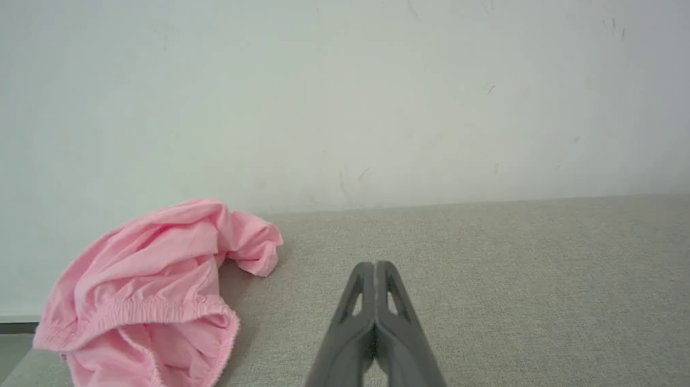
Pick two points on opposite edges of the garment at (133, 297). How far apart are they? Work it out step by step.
Physical size ≈ 14.4 cm
Endpoints: (69, 265), (233, 346)
Size in the image = √((233 − 69)² + (346 − 265)²) = 183 px
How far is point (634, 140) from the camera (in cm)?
55.3
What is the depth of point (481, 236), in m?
0.371
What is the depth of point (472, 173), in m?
0.585
